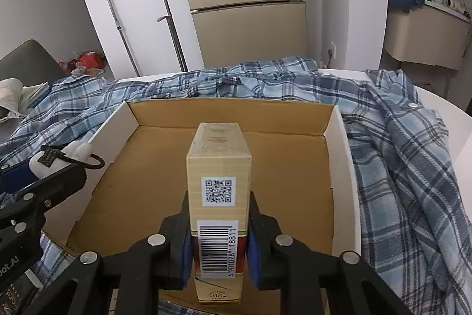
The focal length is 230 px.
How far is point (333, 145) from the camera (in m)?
0.186
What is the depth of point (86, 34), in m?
2.618
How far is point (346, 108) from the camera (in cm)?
22.1
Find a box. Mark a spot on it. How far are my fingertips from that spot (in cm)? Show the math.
Where the fingertips would meet: pixel (217, 201), depth: about 12.9 cm
Box: pixel (219, 157), depth: about 7.8 cm
Ahead = object depth - fingertip depth = 7.8 - 12.9 = -5.1 cm
Right of the fingertips: about 0.0 cm
Down from the fingertips: about -3.0 cm
Straight-line distance = sqrt(ahead^2 + right^2 + down^2) = sqrt((-5.1)^2 + 0.0^2 + (-3.0)^2) = 5.9 cm
